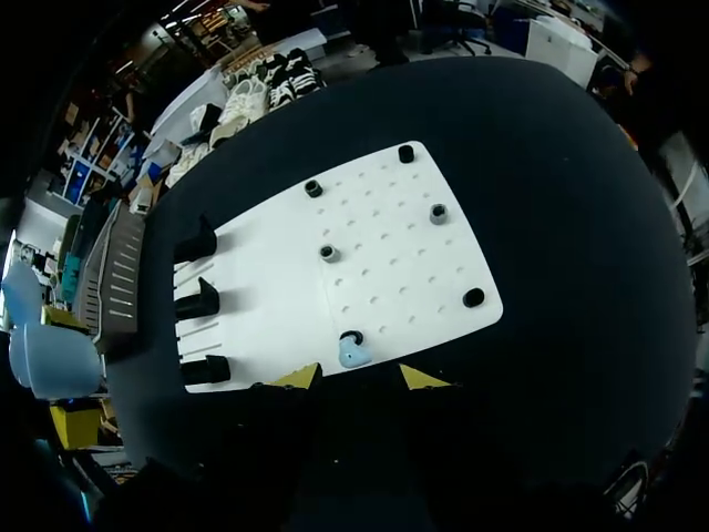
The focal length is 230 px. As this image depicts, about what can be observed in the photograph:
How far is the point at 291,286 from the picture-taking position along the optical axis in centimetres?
17.0

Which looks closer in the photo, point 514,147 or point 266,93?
point 514,147

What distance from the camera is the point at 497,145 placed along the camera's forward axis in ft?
0.532

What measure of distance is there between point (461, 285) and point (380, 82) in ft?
0.877

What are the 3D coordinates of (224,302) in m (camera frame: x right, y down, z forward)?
(-0.121, 0.021, 0.185)

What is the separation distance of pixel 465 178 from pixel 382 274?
0.105 m

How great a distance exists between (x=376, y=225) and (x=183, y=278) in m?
0.219

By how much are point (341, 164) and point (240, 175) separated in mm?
135

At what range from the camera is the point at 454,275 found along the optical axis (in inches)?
5.63

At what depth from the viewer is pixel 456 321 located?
0.137 metres

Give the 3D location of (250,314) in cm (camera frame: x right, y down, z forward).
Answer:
(-8.8, 2.9, 17.4)

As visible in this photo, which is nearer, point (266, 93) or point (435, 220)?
point (435, 220)

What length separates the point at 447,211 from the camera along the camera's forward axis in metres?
0.143

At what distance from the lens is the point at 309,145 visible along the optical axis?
0.213 metres

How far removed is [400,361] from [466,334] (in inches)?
1.84

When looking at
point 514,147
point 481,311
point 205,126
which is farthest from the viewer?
point 205,126

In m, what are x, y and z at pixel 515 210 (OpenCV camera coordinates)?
(0.121, -0.053, 0.147)

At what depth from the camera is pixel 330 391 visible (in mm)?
151

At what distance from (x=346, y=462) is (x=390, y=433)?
4.5 centimetres

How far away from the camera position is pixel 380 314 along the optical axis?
0.490 feet

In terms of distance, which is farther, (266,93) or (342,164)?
(266,93)

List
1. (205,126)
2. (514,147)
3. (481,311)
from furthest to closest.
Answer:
1. (205,126)
2. (514,147)
3. (481,311)

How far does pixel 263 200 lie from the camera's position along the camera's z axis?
21.0 cm
